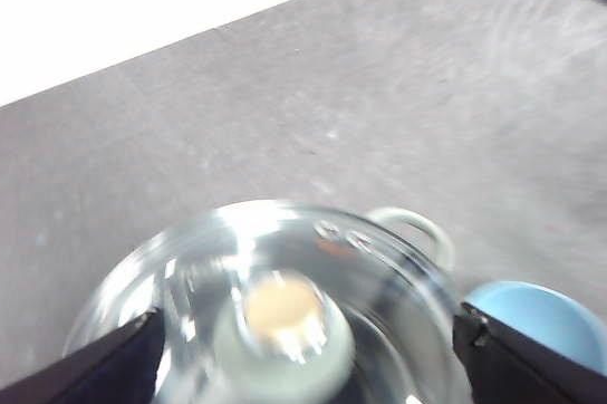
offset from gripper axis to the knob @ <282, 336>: left by 1.4 cm, down by 6.7 cm
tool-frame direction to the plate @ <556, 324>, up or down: down
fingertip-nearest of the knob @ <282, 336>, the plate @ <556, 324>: the knob
